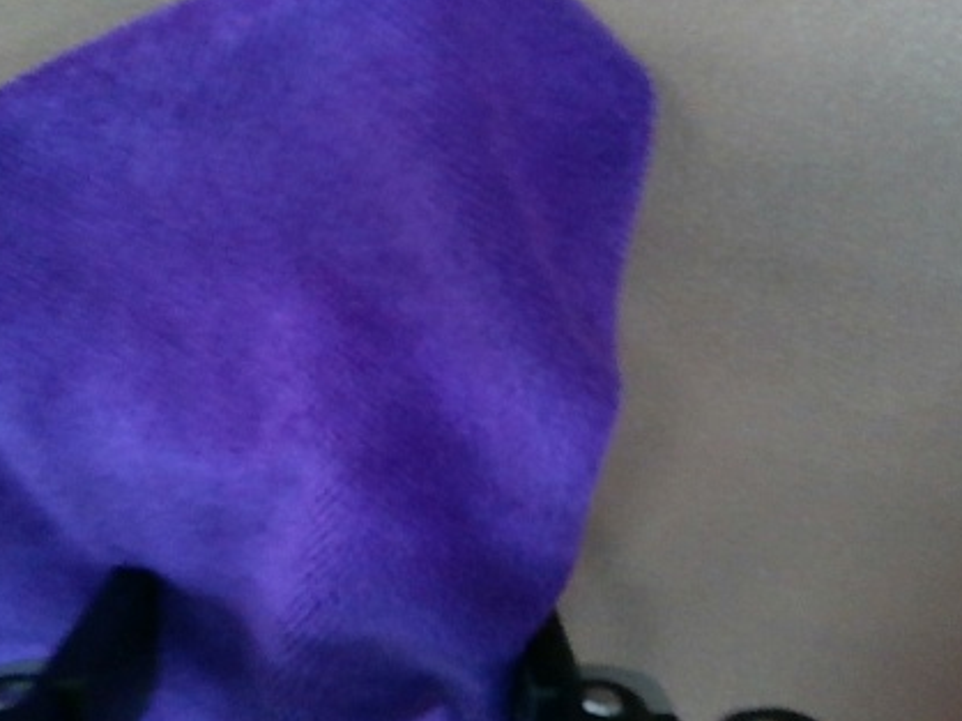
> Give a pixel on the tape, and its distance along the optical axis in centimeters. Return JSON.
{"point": null, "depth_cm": null}
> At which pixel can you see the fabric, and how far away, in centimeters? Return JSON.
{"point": [231, 353], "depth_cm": 11.5}
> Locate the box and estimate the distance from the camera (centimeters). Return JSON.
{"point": null, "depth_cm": null}
